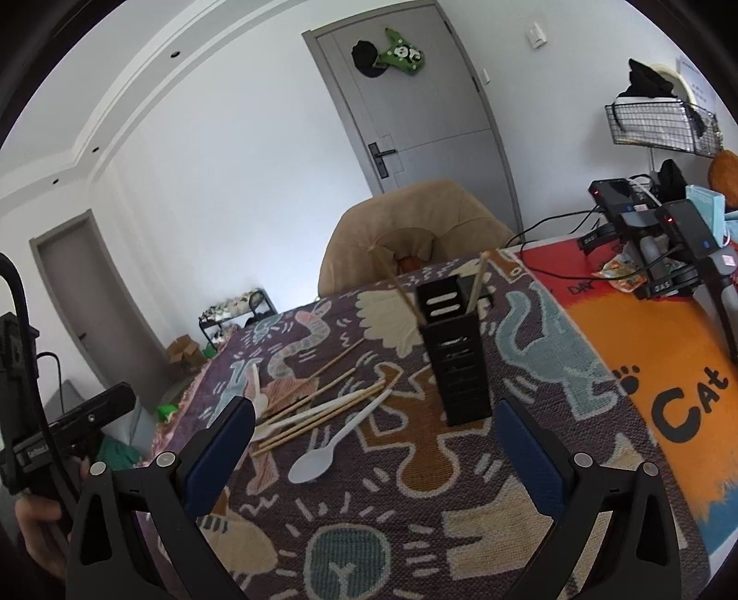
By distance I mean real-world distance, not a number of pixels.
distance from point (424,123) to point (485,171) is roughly 0.48 m
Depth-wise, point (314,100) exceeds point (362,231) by 0.55 m.
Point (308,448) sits 0.30 m from the camera.
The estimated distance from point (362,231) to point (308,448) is 0.63 m.
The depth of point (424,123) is 1.38 m.
